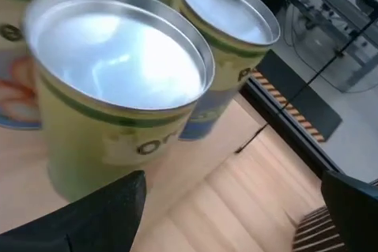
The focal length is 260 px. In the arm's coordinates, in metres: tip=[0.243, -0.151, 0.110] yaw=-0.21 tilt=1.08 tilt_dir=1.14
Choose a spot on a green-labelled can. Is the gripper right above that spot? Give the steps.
Green-labelled can: at (121, 95)
Where the gripper would land: (167, 248)
Gap right in the picture ≈ -0.054 m
Gap up in the picture ≈ 0.017 m
Picture right, in the arm's axes = (cos(yaw), sin(yaw)) = (cos(-0.21), sin(-0.21)) = (0.978, -0.208)
Picture up, in the arm's axes = (-sin(yaw), cos(yaw)) = (0.208, 0.978)
Move = gap right · picture right + gap up · picture up = -0.054 · (0.978, -0.208) + 0.017 · (0.208, 0.978) = (-0.049, 0.028) m
New position = tip + move = (0.243, -0.151) + (-0.049, 0.028) = (0.194, -0.123) m
Distance to move = √((-0.049)² + 0.028²) = 0.056 m
Lined up (within 0.02 m)? 0.056 ≥ 0.02, so no
